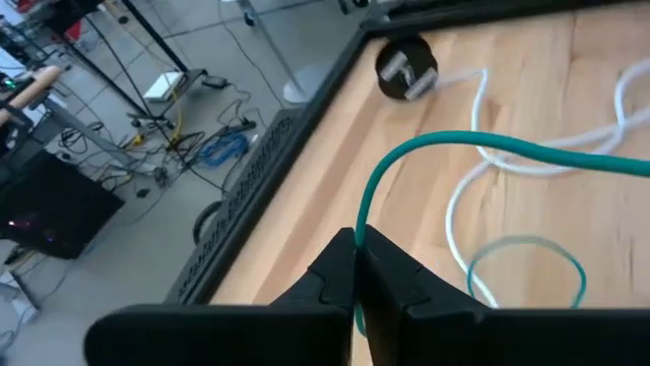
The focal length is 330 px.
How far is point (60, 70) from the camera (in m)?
1.702
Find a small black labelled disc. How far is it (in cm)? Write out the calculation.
Position in the image: (404, 64)
Edge pixels: (400, 38), (413, 99)
Size in pixels = √((413 − 400)² + (99 − 38)²) = 62 px
Real size ≈ 6.9 cm
Depth = focal length × real size / size in pixels = 330 × 6.9 / 62 = 36.7 cm
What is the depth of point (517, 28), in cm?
39.3
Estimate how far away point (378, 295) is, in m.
0.076
